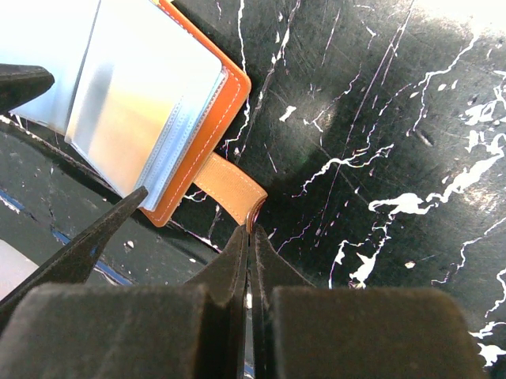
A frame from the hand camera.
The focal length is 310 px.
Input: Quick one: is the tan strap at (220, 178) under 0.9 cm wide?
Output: no
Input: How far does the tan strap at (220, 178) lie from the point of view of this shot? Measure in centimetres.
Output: roughly 15.6 cm
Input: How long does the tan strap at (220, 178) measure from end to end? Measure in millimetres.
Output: roughly 35 mm
